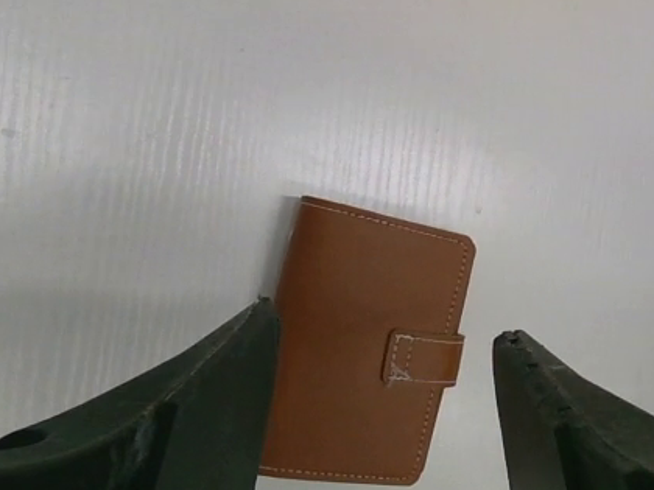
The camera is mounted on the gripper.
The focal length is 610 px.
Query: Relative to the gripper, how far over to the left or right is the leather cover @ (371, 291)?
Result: Left by 0.009 m.
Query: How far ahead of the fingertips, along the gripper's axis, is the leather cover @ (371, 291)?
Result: 0.060 m.
